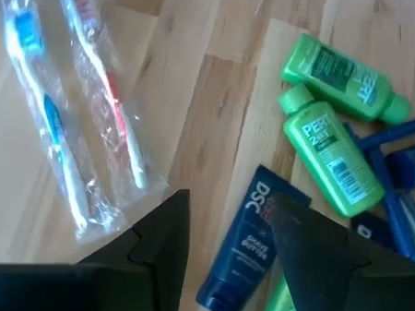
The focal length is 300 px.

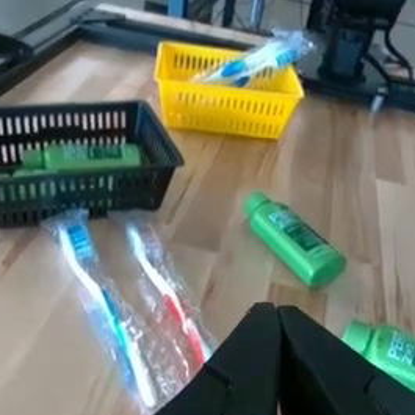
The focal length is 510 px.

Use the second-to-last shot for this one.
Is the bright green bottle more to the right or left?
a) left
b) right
b) right

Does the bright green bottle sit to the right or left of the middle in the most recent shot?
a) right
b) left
a) right

